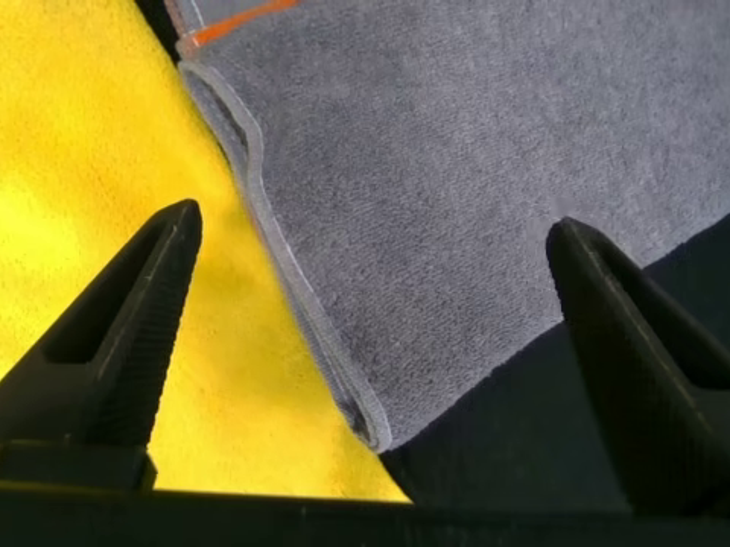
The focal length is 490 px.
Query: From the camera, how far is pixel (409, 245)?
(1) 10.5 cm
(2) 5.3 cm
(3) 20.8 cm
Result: 3
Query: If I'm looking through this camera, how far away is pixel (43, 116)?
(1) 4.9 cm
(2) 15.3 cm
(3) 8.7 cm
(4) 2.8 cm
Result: 2
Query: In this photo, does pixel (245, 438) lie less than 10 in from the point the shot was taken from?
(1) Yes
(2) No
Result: 1
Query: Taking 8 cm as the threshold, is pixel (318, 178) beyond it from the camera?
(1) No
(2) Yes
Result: 2
